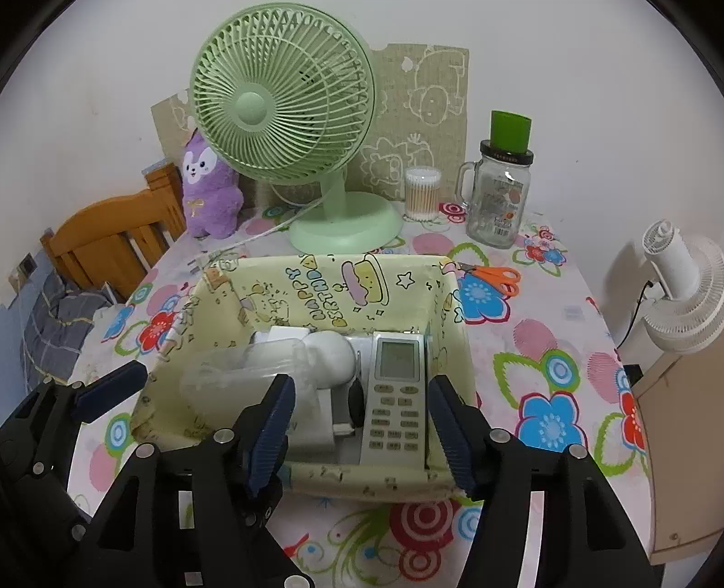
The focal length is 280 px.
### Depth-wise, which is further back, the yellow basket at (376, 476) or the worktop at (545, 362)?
The worktop

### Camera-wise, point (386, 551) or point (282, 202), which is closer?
Point (386, 551)

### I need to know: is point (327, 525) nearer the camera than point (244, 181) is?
Yep

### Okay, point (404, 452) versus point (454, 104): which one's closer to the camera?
Point (404, 452)

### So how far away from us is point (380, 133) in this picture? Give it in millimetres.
413 mm

